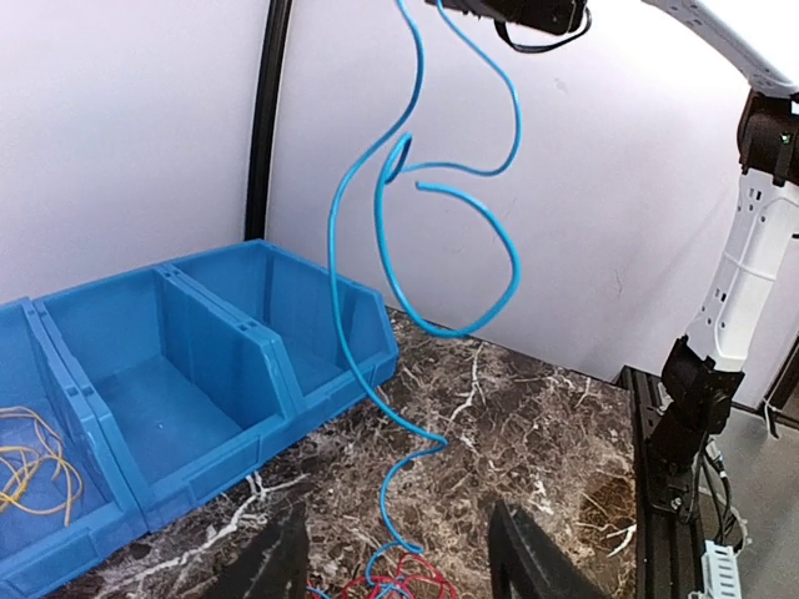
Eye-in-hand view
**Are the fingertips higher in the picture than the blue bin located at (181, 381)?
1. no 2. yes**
1. no

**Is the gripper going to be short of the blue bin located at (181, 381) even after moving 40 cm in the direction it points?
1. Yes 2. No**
2. No

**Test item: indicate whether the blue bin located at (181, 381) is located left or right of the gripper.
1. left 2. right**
1. left

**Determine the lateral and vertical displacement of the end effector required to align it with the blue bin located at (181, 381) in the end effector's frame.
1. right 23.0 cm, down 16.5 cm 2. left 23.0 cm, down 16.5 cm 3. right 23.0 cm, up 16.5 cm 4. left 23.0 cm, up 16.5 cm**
2. left 23.0 cm, down 16.5 cm

